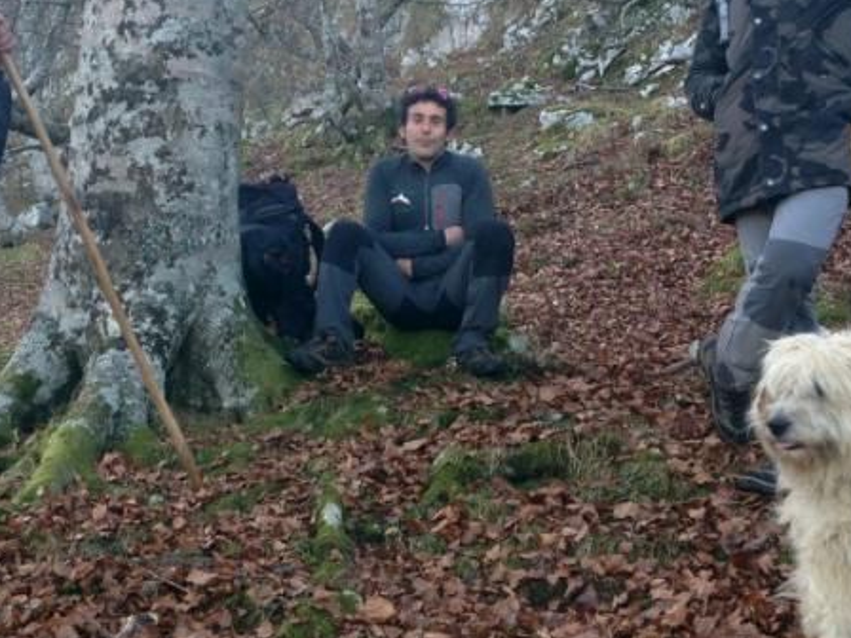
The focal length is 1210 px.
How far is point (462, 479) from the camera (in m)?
5.406
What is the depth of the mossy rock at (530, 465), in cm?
556.6
